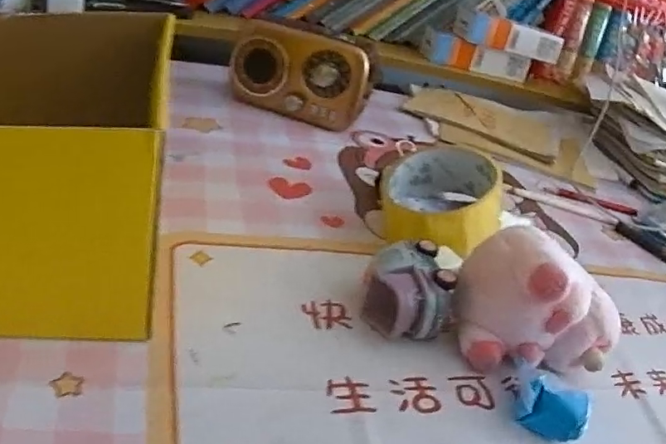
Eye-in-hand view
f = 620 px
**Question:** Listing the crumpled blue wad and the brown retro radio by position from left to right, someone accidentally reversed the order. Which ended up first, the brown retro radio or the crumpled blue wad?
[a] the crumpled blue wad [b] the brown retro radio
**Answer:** a

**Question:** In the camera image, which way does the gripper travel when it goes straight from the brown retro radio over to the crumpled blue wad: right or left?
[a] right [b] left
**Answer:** a

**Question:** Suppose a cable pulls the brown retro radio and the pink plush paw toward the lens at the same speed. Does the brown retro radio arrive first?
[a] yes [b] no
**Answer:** b

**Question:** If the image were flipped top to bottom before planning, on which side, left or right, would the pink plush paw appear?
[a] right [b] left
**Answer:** a

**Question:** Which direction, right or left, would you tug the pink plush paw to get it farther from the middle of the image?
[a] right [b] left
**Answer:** a

